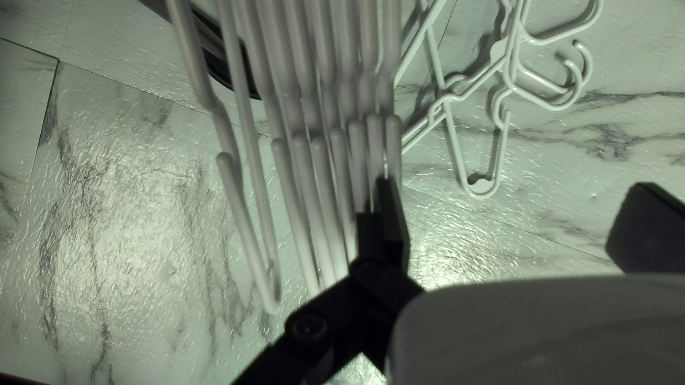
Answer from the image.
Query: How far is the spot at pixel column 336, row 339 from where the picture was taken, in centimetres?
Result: 9.9 cm.
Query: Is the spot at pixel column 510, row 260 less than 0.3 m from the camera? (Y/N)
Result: N.
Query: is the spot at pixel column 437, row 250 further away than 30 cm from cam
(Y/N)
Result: Y.
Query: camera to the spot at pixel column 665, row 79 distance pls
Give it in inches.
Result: 14.8 in.
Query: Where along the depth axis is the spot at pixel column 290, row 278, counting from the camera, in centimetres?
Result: 38.8 cm.
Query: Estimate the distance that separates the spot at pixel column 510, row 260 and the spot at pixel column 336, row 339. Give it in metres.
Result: 0.347 m.
